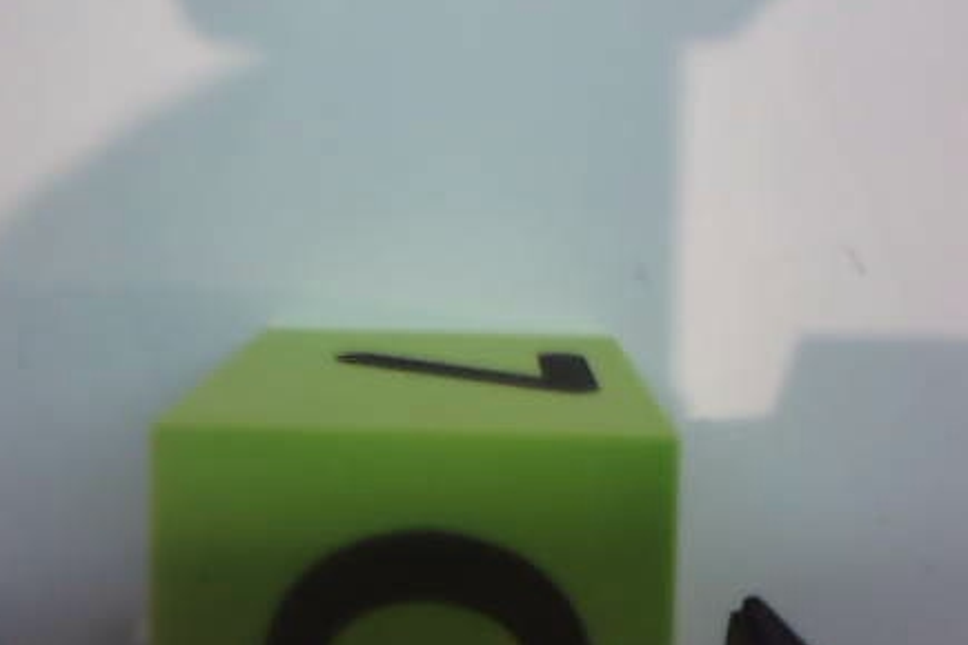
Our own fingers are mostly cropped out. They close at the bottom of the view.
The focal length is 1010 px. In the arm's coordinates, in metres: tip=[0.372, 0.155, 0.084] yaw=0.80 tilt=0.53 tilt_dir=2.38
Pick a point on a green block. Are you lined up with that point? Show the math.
Green block: pixel (412, 581)
Where the gripper would land: (363, 635)
Gap right in the picture ≈ 0.005 m
Gap up in the picture ≈ 0.006 m
Picture right, in the arm's axes = (cos(yaw), sin(yaw)) = (cos(0.80), sin(0.80)) = (0.697, 0.717)
Picture up, in the arm's axes = (-sin(yaw), cos(yaw)) = (-0.717, 0.697)
Move = gap right · picture right + gap up · picture up = 0.005 · (0.697, 0.717) + 0.006 · (-0.717, 0.697) = (-0.001, 0.008) m
New position = tip + move = (0.372, 0.155) + (-0.001, 0.008) = (0.371, 0.163) m
Length of the move = √((-0.001)² + 0.008²) = 0.008 m
Lined up (within 0.02 m)? 0.008 < 0.02, so yes
